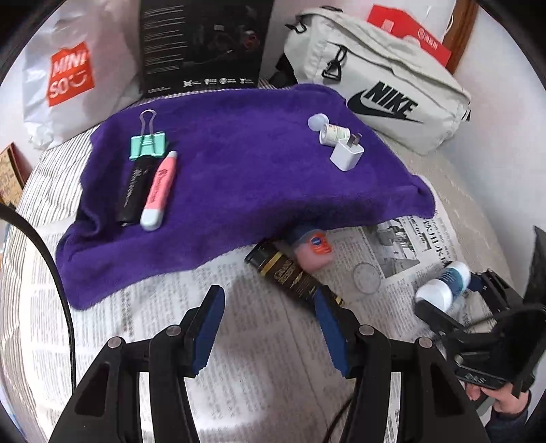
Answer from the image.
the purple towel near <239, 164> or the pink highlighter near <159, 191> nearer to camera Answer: The pink highlighter.
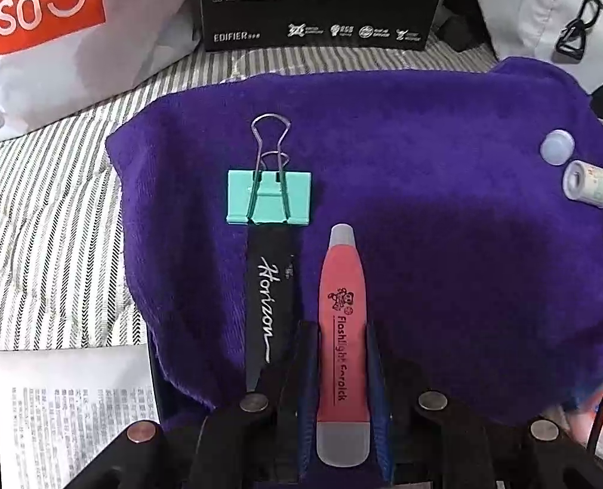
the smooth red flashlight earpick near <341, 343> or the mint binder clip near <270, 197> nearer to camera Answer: The smooth red flashlight earpick.
